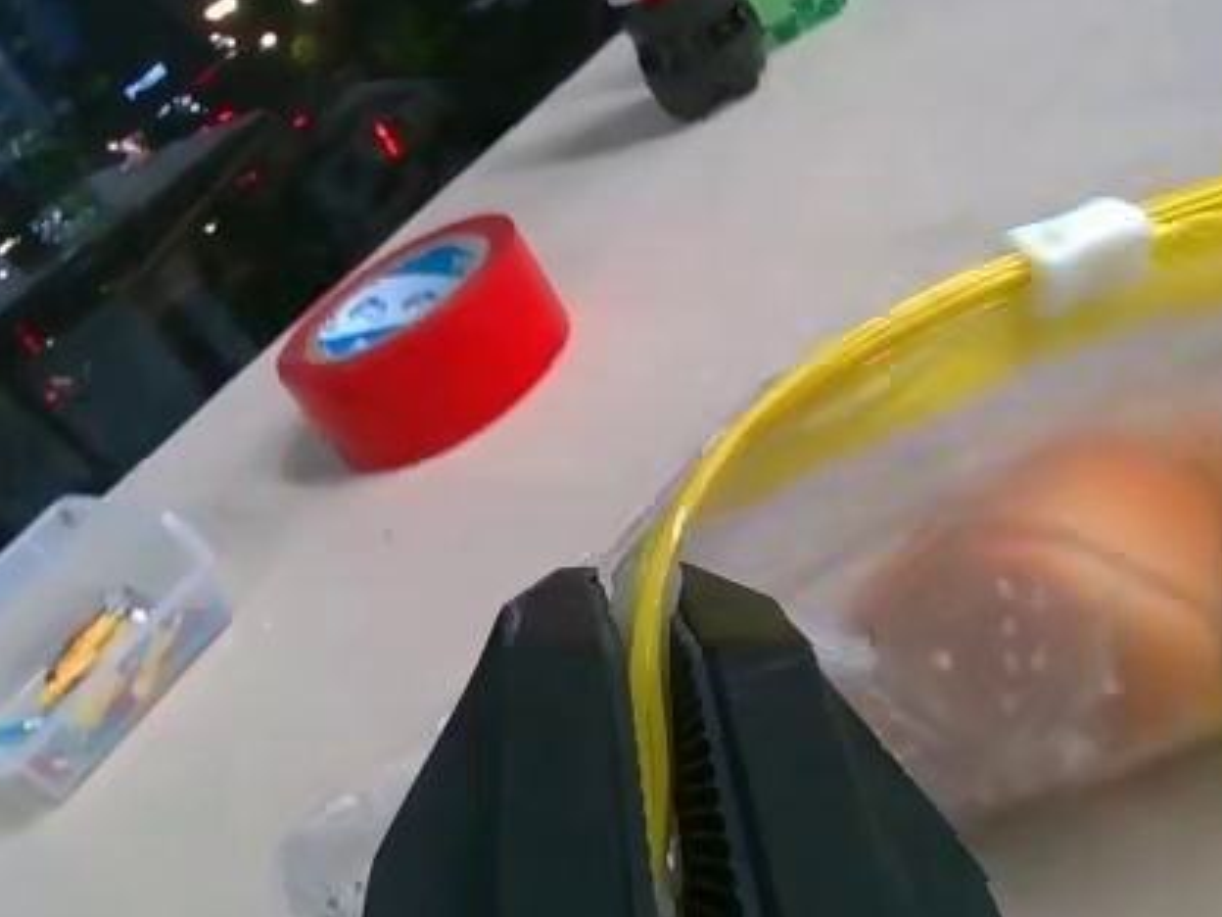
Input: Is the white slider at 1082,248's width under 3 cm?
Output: yes
